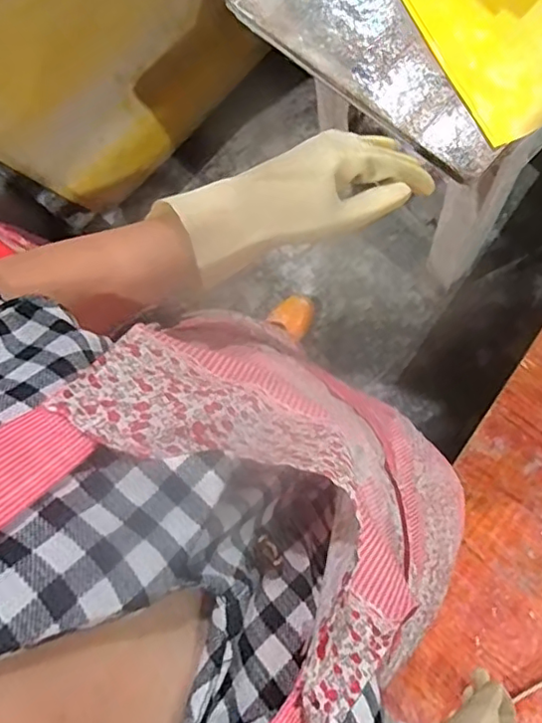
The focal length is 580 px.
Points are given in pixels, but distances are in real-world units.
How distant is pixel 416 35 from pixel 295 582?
48.1 centimetres

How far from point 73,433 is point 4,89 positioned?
0.957 m

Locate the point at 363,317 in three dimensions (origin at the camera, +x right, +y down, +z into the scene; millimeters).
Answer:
(211, -102, 1253)

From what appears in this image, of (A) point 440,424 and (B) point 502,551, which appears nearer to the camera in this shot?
(B) point 502,551

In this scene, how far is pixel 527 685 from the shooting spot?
2.998 feet

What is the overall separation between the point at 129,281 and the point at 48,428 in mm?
198

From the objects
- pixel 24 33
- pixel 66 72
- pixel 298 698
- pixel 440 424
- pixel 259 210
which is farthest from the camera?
pixel 440 424

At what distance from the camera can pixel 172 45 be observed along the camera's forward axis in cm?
109.6

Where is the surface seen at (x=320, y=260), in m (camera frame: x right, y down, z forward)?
(0.122, -0.235, 1.294)

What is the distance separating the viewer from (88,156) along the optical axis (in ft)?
3.843

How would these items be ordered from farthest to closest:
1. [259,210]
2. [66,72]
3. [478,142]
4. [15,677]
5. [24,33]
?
1. [66,72]
2. [24,33]
3. [478,142]
4. [259,210]
5. [15,677]

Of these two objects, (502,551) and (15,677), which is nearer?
(15,677)

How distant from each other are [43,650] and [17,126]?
104.4cm

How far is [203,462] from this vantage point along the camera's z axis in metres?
0.204

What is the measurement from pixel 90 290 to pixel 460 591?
81.5cm

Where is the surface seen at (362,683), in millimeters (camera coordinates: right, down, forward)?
(38, 119, 235)

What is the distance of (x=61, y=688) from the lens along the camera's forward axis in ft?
0.586

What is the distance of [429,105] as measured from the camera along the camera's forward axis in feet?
1.601

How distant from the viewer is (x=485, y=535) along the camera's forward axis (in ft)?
3.106

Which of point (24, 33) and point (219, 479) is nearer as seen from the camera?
point (219, 479)

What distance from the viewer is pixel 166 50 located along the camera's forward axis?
109.7 centimetres

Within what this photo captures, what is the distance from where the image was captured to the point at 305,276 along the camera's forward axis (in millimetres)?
1297

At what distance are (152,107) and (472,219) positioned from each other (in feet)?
2.389
